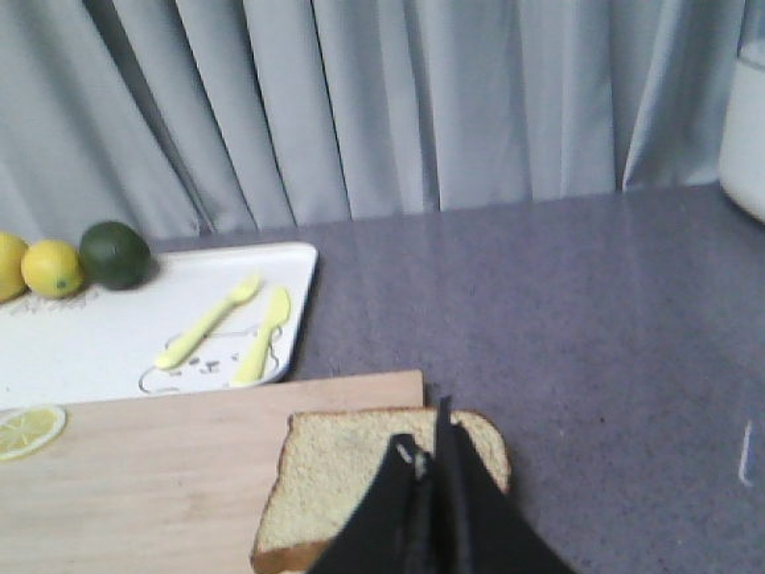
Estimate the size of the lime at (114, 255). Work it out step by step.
True size ≈ 6.6 cm
Edges: (100, 284), (128, 227)
Size in the image = sqrt((128 - 100)^2 + (284 - 227)^2) = 64 px
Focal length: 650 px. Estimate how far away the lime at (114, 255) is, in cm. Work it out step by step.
Depth = focal length * true size / size in the image = 650 * 6.6 / 64 = 67.0 cm
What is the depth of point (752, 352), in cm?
50.5
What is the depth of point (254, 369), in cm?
53.8
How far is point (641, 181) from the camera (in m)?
0.820
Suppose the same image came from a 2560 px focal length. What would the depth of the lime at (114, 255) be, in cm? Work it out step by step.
Depth = focal length * true size / size in the image = 2560 * 6.6 / 64 = 264.0 cm
